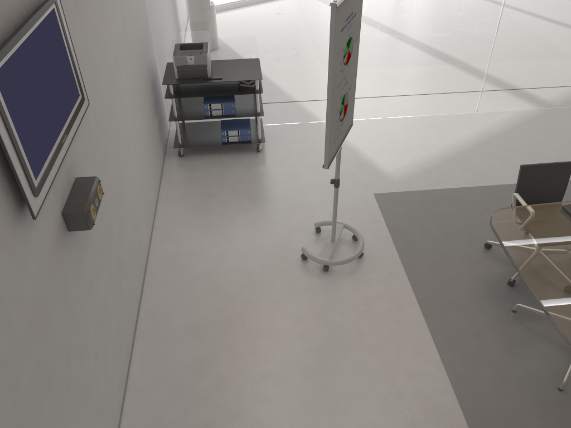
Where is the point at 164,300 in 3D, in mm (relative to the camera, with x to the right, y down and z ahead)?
(-923, 663, 3780)

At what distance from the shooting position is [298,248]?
4.22 m

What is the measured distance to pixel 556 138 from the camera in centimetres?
560

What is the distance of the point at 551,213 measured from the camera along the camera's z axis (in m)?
3.40

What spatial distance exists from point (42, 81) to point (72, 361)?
1.29 metres

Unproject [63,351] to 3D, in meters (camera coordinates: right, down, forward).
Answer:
(-1.01, 0.62, 2.24)

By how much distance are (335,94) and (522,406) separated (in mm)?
2258

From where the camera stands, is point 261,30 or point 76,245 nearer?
point 76,245

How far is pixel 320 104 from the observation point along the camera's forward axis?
5.83 meters

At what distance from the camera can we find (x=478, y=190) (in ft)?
15.8

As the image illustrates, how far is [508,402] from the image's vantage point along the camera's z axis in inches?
122

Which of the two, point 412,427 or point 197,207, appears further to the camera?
point 197,207

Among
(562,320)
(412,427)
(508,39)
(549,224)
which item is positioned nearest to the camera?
(562,320)

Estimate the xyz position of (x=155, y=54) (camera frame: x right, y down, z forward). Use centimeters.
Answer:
(-140, -172, 532)

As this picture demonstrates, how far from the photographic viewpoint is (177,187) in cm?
495

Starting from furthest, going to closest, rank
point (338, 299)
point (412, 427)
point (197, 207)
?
1. point (197, 207)
2. point (338, 299)
3. point (412, 427)

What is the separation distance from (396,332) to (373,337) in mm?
174

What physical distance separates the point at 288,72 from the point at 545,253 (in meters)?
3.46

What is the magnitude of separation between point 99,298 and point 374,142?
369 cm

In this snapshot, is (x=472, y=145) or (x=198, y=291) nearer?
(x=198, y=291)

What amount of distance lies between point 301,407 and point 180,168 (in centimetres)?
297

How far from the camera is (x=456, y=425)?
117 inches

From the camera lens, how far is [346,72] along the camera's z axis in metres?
3.23
